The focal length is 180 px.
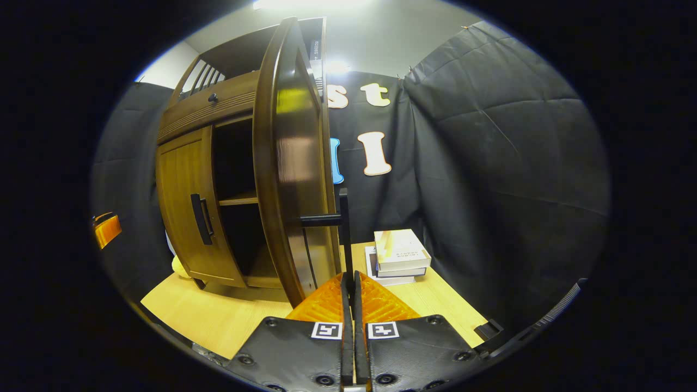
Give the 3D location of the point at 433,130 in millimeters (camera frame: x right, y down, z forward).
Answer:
(464, -438, 826)

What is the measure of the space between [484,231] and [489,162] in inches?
12.81

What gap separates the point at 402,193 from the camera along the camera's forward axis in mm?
1130

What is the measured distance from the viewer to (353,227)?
115.7cm

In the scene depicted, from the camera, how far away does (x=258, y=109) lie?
90 mm

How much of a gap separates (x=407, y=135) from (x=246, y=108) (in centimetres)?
102.1

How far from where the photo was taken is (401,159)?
1.104 metres

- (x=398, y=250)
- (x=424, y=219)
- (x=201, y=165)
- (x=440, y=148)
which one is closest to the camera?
(x=201, y=165)

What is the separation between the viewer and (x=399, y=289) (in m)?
0.508

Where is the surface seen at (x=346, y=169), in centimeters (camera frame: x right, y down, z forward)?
(-2.2, -22.0, 108.6)

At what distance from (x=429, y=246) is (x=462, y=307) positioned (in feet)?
2.140

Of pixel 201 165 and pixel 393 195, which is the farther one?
pixel 393 195

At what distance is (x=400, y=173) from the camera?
1.118 metres

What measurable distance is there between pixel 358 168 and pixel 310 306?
3.470 ft

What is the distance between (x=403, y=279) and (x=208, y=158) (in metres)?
0.714

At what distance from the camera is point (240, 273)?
386mm

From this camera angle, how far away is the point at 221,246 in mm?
357

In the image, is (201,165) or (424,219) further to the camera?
(424,219)

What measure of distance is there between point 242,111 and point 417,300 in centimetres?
75.7

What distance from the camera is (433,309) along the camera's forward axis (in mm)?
373

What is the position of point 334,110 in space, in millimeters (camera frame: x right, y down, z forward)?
(-104, -683, 1034)

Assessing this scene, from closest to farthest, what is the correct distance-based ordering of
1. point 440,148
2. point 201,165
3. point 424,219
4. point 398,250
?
point 201,165 < point 398,250 < point 440,148 < point 424,219

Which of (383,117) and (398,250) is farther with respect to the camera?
(383,117)
